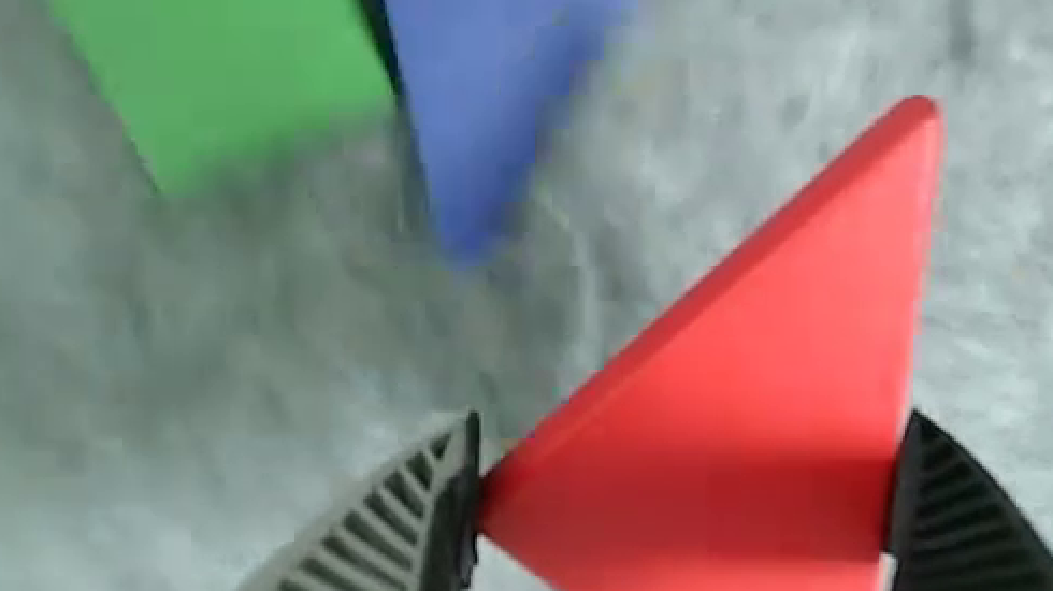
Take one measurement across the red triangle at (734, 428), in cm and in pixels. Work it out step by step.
Actual span ≈ 4.0 cm
Endpoints: (566, 403), (894, 453)
Apparent span = √((894 - 566)² + (453 - 403)²) = 332 px
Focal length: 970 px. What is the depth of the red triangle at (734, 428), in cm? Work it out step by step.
Distance = focal length × actual span / apparent span = 970 × 4.0 / 332 = 11.7 cm
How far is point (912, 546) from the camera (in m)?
0.100
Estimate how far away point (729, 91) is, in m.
0.154
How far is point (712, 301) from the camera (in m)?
0.110
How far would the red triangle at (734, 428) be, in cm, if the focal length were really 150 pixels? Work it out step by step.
Distance = focal length × actual span / apparent span = 150 × 4.0 / 332 = 1.8 cm
